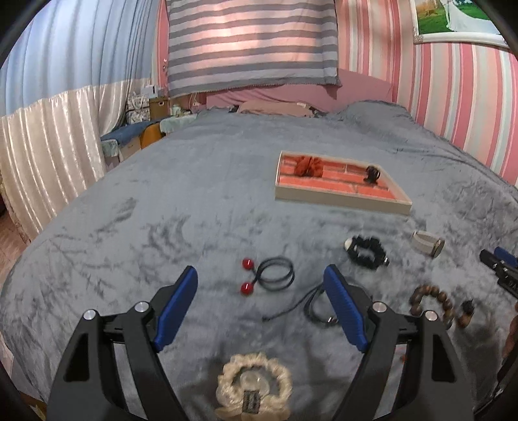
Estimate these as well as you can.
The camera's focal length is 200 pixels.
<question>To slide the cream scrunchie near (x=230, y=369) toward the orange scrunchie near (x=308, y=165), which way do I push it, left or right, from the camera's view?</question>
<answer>Right.</answer>
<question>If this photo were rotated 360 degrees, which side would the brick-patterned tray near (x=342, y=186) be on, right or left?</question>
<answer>Right.</answer>
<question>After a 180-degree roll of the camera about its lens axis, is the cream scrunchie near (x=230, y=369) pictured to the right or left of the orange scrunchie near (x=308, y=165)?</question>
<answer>Right.</answer>
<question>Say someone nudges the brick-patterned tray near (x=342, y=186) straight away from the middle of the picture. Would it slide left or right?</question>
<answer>Right.</answer>
